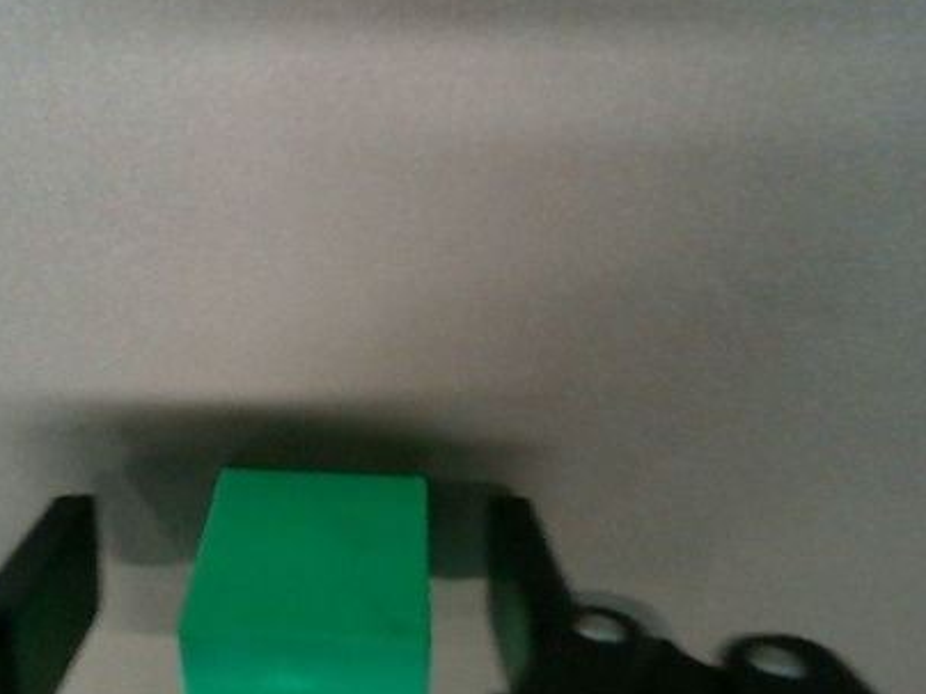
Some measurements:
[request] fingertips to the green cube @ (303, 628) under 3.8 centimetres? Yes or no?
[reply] No.
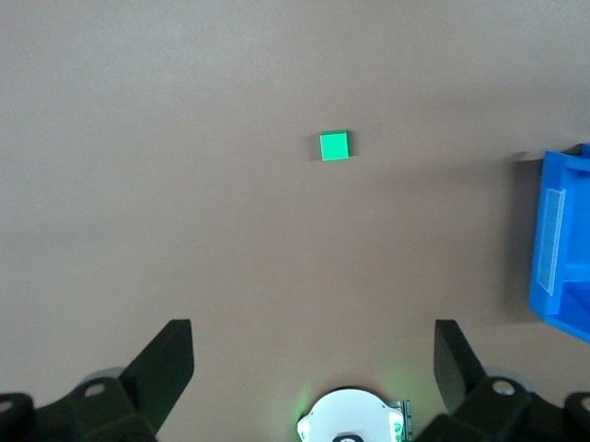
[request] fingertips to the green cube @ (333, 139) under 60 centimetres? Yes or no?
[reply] Yes.
